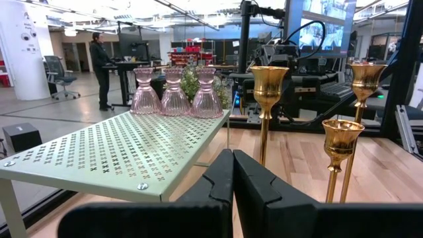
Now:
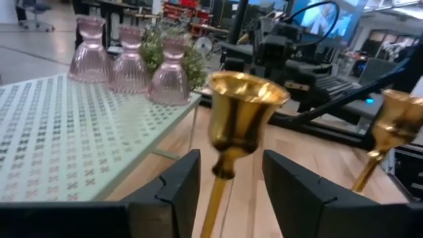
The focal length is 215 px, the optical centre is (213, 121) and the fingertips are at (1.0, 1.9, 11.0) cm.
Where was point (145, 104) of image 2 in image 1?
[190, 122]
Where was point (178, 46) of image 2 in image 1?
[208, 74]
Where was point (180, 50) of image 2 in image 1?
[210, 77]
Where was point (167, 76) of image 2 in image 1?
[204, 97]
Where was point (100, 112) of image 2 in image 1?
[159, 131]
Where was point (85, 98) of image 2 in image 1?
[146, 125]
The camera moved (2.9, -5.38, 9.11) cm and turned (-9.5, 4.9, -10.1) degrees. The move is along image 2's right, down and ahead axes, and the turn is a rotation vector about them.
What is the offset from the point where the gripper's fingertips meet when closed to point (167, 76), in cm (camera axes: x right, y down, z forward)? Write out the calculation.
Match in image 1: (204, 97)
Lens distortion: small
Corrected for the turn = (204, 97) rotated by (9.5, -4.9, 10.1) degrees = (193, 57)
Disparity in x = 193 − 167 = 26 px
Pixels from centre = 193 − 213 = -20 px
Depth = (focal length × move right − pixels from centre × move ahead) ÷ disparity = (215 × 2.9 − (-20) × 9.11) ÷ 26 = (623.5 − (-182.2)) ÷ 26 = 805.7 ÷ 26 = 31.0 cm
Right of the camera = (x − centre x) × depth ÷ focal length = (167 − 213) × 31.0 ÷ 215 = -6.6 cm
Down from the camera = (y − centre y) × depth ÷ focal length = (76 − 121) × 31.0 ÷ 215 = -6.5 cm
Offset = (right, down, depth) − fingertips = (-6.6, -6.5, 31.0) − (1.0, 1.9, 11.0) = (-7.6, -8.4, 20.0) cm
Would the fingertips close on that exact spot? no
